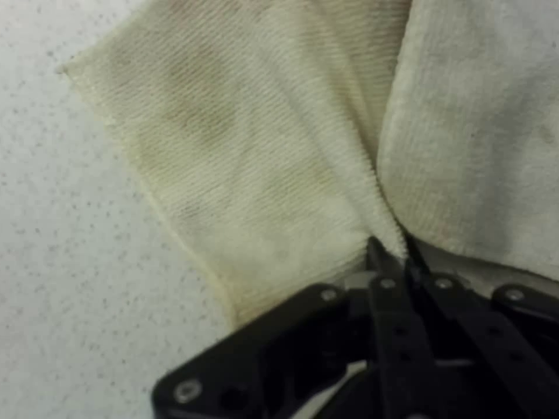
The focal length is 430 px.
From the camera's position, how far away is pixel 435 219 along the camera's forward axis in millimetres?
161

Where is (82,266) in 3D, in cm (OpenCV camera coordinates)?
(-8.4, 2.4, 19.1)

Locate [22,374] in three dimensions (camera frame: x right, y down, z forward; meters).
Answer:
(-0.113, 0.073, 0.198)

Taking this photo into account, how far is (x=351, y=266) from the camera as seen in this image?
0.17m

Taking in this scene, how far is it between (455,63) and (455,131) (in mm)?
25

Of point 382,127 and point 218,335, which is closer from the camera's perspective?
point 382,127

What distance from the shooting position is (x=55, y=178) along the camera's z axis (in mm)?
189

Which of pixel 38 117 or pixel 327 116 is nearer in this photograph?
pixel 327 116

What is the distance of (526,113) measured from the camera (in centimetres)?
15.6

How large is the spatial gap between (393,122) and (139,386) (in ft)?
0.51

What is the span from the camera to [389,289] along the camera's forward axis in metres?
0.12

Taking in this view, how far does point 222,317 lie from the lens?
0.602 ft

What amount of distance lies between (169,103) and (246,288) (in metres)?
0.08

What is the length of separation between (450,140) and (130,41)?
12.8 cm

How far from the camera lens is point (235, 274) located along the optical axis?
0.18m

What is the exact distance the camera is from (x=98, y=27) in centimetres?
18.3

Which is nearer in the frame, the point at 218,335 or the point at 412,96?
the point at 412,96

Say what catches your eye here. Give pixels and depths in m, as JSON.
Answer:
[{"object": "countertop", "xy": [23, 244], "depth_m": 0.194}, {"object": "towel", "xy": [261, 169], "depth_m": 0.171}]
